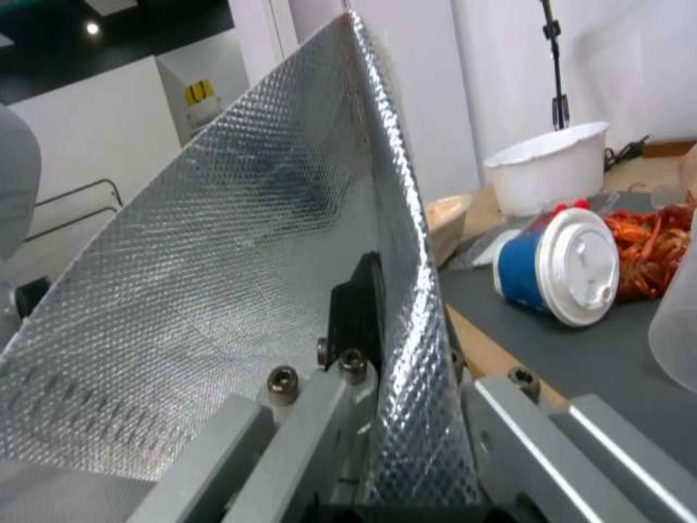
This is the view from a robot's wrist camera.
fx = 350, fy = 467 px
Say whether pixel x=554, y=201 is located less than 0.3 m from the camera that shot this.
nope

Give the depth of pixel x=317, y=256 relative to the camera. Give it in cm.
16.6

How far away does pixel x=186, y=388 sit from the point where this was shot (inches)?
6.3

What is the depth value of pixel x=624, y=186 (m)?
0.650

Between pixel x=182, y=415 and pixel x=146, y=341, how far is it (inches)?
1.2

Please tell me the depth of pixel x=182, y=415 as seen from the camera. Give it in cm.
16.0

